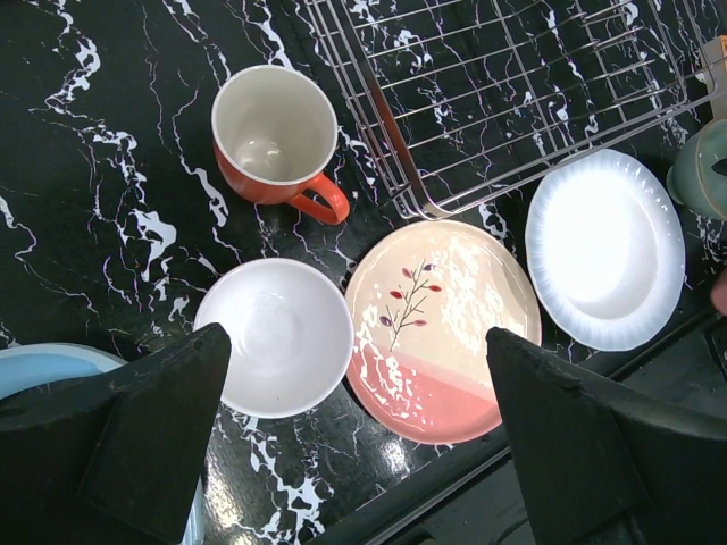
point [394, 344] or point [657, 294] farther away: point [657, 294]
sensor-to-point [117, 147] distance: 35 cm
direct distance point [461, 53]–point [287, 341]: 35 cm
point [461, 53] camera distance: 46 cm
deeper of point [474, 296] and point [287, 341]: point [474, 296]
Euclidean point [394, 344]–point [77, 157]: 30 cm
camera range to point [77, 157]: 34 cm
